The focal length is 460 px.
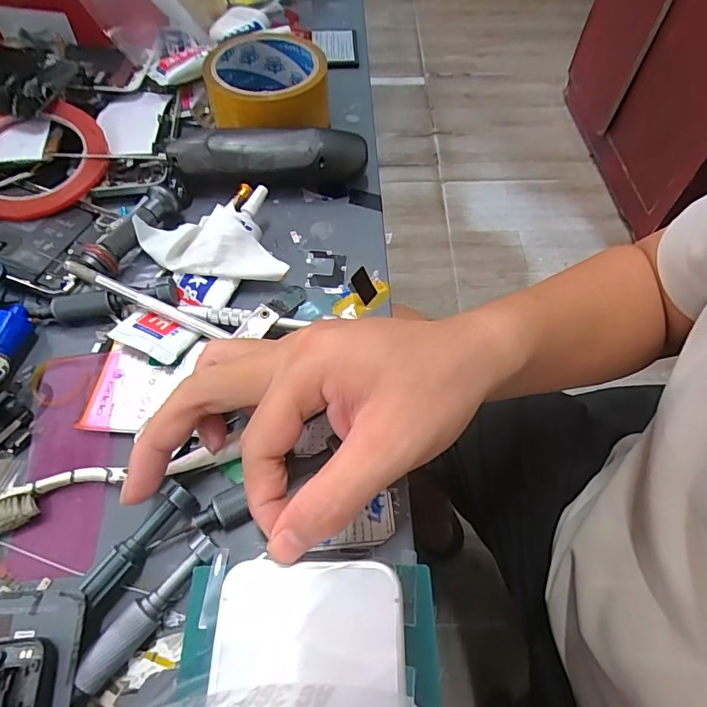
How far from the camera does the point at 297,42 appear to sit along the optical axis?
0.382m

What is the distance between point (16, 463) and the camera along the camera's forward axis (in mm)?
246

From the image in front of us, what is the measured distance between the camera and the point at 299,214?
1.140 feet

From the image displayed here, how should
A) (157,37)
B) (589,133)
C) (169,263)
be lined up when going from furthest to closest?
(589,133) > (157,37) > (169,263)

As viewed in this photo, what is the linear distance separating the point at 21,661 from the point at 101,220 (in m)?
0.268

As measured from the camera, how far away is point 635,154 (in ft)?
4.017

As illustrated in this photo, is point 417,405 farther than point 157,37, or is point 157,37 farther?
point 157,37

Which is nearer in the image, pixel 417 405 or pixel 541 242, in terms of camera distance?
pixel 417 405

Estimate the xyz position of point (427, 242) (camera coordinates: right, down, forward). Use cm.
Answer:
(21.4, -32.2, 134.8)

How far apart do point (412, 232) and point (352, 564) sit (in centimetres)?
125.5

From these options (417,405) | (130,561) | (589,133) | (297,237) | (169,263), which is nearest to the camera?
(417,405)

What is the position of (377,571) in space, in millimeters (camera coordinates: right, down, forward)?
(10, 96, 204)

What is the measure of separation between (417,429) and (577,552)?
24.5 centimetres

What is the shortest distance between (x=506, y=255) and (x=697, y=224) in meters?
1.021

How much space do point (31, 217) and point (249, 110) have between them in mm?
174

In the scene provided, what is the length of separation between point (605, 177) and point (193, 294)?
1514 mm

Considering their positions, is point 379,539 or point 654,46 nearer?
point 379,539

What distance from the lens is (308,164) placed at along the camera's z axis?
0.337 metres

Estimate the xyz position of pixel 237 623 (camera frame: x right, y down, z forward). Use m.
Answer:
(-0.048, 0.111, 0.191)

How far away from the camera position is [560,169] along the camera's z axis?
1.467 m

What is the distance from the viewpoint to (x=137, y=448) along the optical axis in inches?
8.24

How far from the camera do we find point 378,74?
6.422 feet

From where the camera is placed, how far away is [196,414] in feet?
0.699
